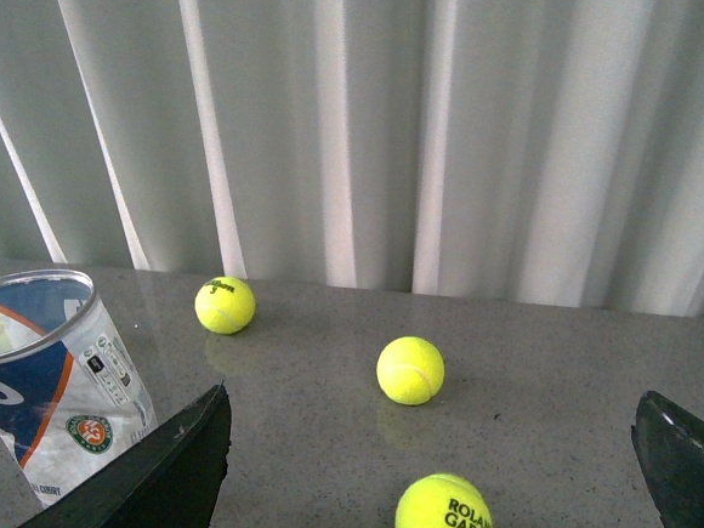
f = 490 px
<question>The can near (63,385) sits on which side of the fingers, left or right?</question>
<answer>left</answer>
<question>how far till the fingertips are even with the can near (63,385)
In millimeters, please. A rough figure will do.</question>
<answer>124</answer>
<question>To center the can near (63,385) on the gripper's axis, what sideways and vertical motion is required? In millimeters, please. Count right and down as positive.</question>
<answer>-184, 104</answer>
